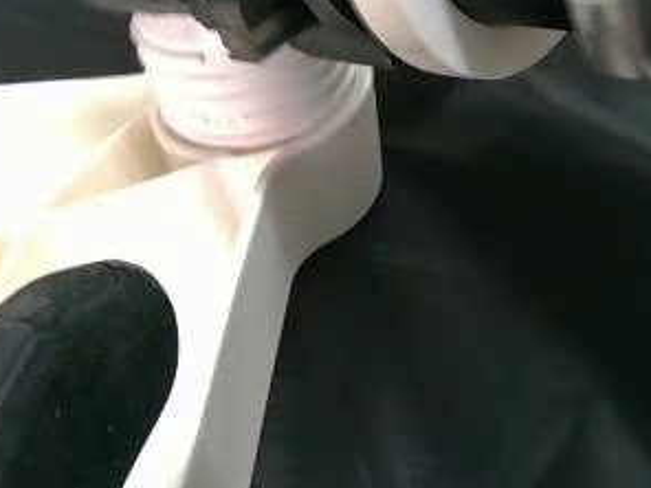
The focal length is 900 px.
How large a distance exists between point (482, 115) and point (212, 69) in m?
0.092

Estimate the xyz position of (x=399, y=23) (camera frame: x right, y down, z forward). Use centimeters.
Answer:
(1.0, -2.9, 11.8)

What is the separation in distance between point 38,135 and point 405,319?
0.103 metres

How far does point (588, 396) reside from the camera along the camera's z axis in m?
0.186

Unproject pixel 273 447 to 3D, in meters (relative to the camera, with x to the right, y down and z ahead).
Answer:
(-0.011, 0.044, 0.193)

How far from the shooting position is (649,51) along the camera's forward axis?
103mm

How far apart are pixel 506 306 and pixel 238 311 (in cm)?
6.6

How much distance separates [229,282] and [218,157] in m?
0.042

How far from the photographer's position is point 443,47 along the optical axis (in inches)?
4.80

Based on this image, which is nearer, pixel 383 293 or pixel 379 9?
pixel 379 9

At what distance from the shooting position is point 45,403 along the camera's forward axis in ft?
0.231

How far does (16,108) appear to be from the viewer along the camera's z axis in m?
0.227

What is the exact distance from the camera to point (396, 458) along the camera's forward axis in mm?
186

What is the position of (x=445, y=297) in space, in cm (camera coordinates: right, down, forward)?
(2.8, 1.3, 21.2)

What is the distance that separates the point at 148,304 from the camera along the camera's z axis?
92 millimetres

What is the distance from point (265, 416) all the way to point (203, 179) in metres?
0.056

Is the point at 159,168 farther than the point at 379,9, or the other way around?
the point at 159,168

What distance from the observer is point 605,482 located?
0.173 m

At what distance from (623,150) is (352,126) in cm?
7.6

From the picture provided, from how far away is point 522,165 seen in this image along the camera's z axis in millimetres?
236
